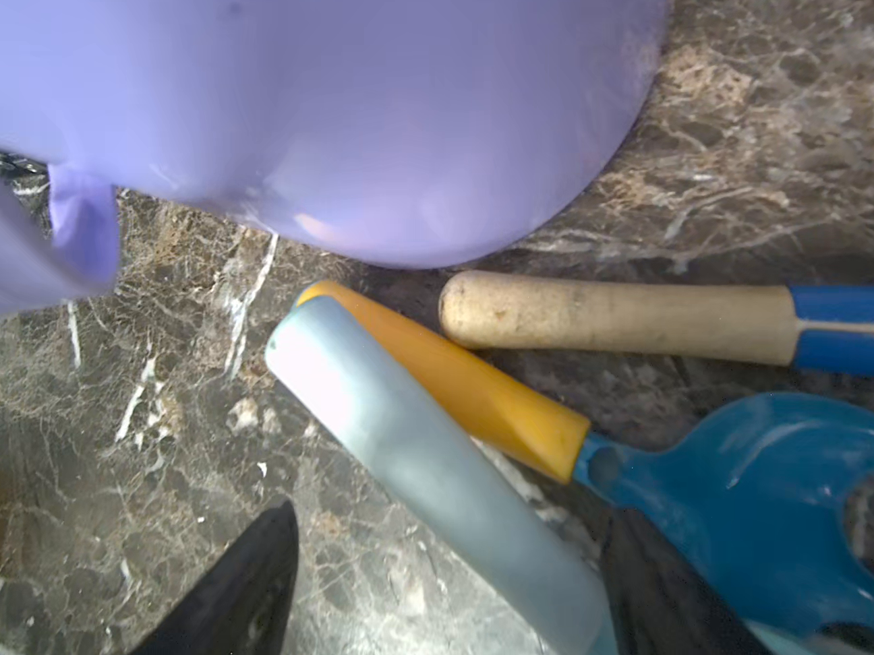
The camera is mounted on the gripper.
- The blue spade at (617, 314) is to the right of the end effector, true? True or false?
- true
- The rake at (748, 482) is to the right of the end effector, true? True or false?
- true
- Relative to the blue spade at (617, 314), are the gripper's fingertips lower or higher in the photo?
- lower
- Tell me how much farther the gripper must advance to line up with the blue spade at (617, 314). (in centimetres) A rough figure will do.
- 4 cm
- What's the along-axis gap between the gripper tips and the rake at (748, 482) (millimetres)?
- 12 mm
